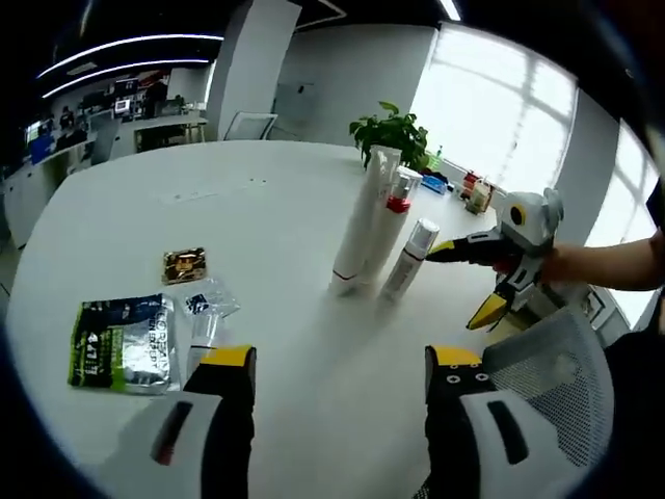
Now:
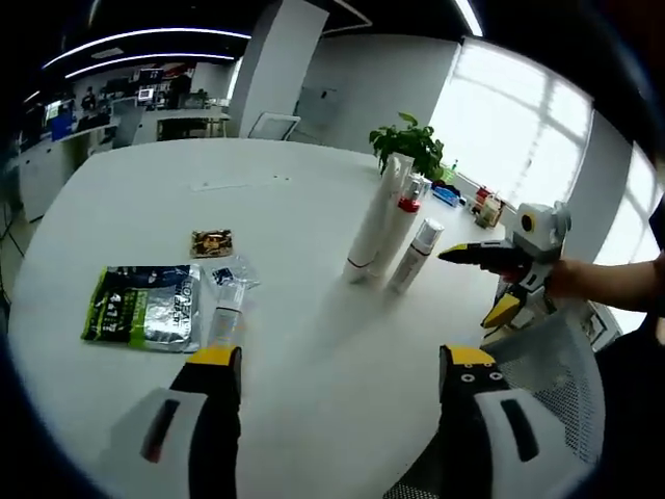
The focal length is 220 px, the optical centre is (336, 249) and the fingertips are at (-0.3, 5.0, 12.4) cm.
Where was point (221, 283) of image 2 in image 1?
[196, 311]
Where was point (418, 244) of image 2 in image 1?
[412, 248]
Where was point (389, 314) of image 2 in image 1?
[384, 327]
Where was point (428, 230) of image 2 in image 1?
[422, 232]
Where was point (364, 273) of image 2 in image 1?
[353, 284]
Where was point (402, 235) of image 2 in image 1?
[393, 238]
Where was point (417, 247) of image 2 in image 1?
[411, 252]
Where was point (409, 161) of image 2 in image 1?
[396, 155]
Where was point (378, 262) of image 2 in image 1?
[368, 270]
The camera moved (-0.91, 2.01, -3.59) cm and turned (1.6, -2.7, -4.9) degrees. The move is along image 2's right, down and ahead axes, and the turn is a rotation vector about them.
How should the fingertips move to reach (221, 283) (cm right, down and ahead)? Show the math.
Same point in image 1: (196, 311)
Lens distortion: too large to triangulate
Depth by eye ≈ 24.0 cm
Right of the camera ≈ -14.0 cm
Down from the camera ≈ 4.2 cm
Offset = (right, down, depth) - fingertips = (-14.0, 4.2, 24.0) - (-0.3, 5.0, 12.4) = (-13.7, -0.8, 11.6) cm
Is that point where the fingertips would close? no
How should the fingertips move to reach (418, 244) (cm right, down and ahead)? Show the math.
Same point in image 1: (412, 248)
Lens distortion: small
With the camera's turn undone = (412, 248) rotated by (-1.6, 2.7, 4.9) degrees = (423, 261)
Disparity in y = 261 - 244 = 17 px
Pixels from centre = 261 - 249 = 12 px
Depth = (focal length * move down - pixels from centre * move ahead) / disparity = (220 * 2.01 - 12 * (-3.59)) / 17 = (442.2 - (-43.08)) / 17 = 485.28 / 17 = 28.5 cm
Right of the camera ≈ 11.1 cm
Down from the camera ≈ -0.6 cm
Offset = (right, down, depth) - fingertips = (11.1, -0.6, 28.5) - (-0.3, 5.0, 12.4) = (11.4, -5.6, 16.1) cm
Is that point where the fingertips would close? no
